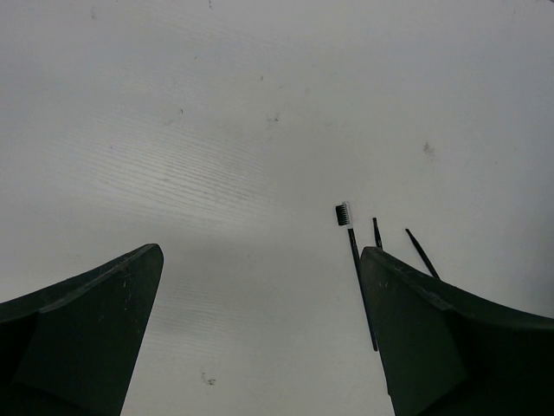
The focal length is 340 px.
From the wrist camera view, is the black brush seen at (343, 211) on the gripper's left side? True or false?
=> False
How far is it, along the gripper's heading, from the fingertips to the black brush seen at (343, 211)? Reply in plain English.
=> Projected onto the approach axis, the distance from the fingertips to the black brush seen at (343, 211) comes to 15.5 centimeters.
